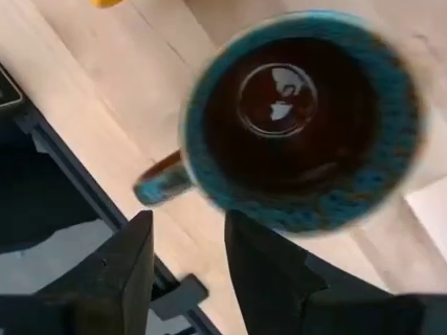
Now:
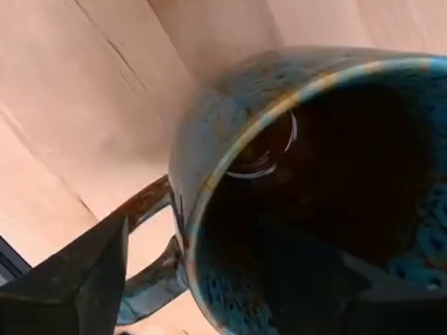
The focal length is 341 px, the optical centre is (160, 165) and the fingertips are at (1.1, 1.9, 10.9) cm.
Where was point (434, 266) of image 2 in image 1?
[378, 169]
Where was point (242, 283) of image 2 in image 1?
[248, 197]
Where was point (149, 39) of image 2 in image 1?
[195, 39]
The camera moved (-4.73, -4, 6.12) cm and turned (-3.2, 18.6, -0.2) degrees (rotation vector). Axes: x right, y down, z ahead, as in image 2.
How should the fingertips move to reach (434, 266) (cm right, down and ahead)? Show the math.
Match in image 1: (378, 169)
Lens distortion: small
Corrected for the turn = (378, 169) rotated by (3.2, -18.6, 0.2) degrees = (245, 151)
Disparity in x = 245 - 434 = -189 px
Pixels from centre = 245 - 160 = 85 px
Depth = (focal length * move right - pixels from centre * move ahead) / disparity = (341 * (-4.73) - 85 * 6.12) / (-189) = (-1612.93 - 520.2) / (-189) = -2133.13 / (-189) = 11.3 cm
Right of the camera = (x - centre x) * depth / focal length = (434 - 160) * 11.3 / 341 = 9.1 cm
Down from the camera = (y - centre y) * depth / focal length = (266 - 165) * 11.3 / 341 = 3.3 cm
From the fingertips = (right, down, depth) - fingertips = (9.1, 3.3, 11.3) - (1.1, 1.9, 10.9) = (8.0, 1.4, 0.4) cm
If I closed now, would that point be between the fingertips? no
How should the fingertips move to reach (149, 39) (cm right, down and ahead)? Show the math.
Match in image 1: (195, 39)
Lens distortion: small
Corrected for the turn = (195, 39) rotated by (3.2, -18.6, 0.2) degrees = (83, 14)
Disparity in x = 83 - 149 = -66 px
Pixels from centre = 83 - 160 = -77 px
Depth = (focal length * move right - pixels from centre * move ahead) / disparity = (341 * (-4.73) - (-77) * 6.12) / (-66) = (-1612.93 - (-471.24)) / (-66) = -1141.69 / (-66) = 17.3 cm
Right of the camera = (x - centre x) * depth / focal length = (149 - 160) * 17.3 / 341 = -0.6 cm
Down from the camera = (y - centre y) * depth / focal length = (39 - 165) * 17.3 / 341 = -6.4 cm
From the fingertips = (right, down, depth) - fingertips = (-0.6, -6.4, 17.3) - (1.1, 1.9, 10.9) = (-1.7, -8.3, 6.4) cm
If I closed now, would that point be between the fingertips? no
